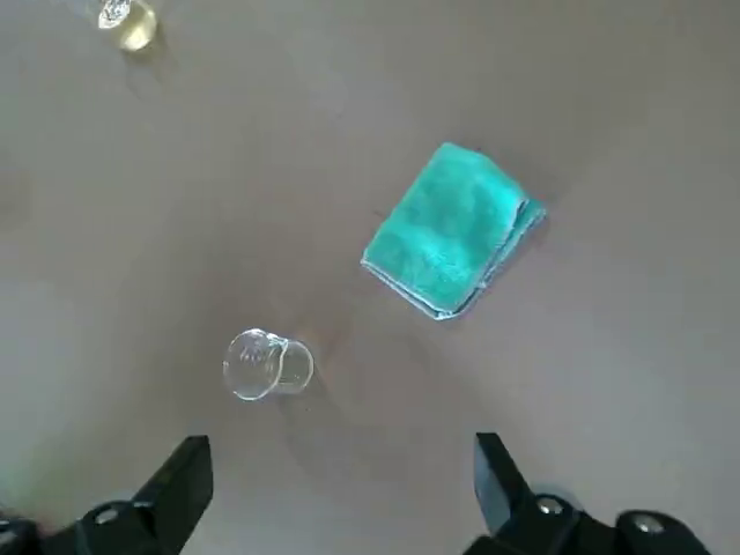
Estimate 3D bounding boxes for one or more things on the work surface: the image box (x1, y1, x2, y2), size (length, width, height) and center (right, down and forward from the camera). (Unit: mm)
teal folded cloth: [361, 143, 546, 320]; [146, 116, 31]; [73, -43, 416] mm

